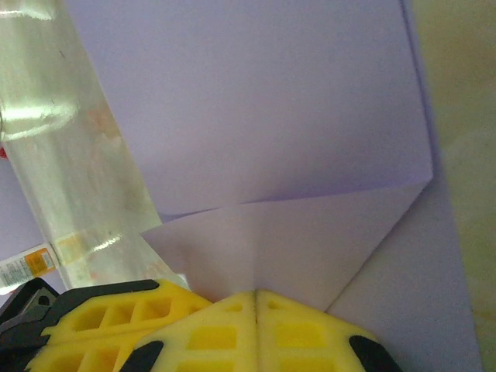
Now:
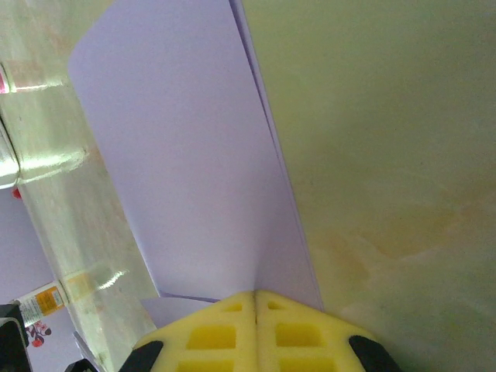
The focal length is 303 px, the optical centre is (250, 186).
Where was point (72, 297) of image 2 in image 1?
[63, 260]
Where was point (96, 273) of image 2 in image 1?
[86, 227]
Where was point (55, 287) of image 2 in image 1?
[45, 249]
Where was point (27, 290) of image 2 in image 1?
[15, 251]
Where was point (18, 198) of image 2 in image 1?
[5, 158]
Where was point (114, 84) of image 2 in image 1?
out of view
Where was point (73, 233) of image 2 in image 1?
[61, 185]
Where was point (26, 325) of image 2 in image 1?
[16, 286]
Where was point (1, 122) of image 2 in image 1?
out of view
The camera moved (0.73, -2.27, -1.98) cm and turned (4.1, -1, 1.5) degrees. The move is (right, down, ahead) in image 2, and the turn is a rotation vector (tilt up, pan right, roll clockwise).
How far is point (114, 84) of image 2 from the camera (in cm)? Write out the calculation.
Match in image 1: out of view, so can't triangulate
Depth ~ 11.9 cm
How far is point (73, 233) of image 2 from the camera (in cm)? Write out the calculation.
Match in image 1: (61, 185)
Lens distortion: small
Without the rotation = (61, 185) rotated by (-4.1, 1, -1.5) degrees = (68, 211)
Parallax in y = 211 - 233 = -22 px
Pixels from centre = 211 - 186 = 25 px
Depth = (focal length * move down - pixels from centre * move ahead) / parallax = (303 * (-2.27) - 25 * (-1.98)) / (-22) = (-687.81 - (-49.5)) / (-22) = -638.31 / (-22) = 29.0 cm
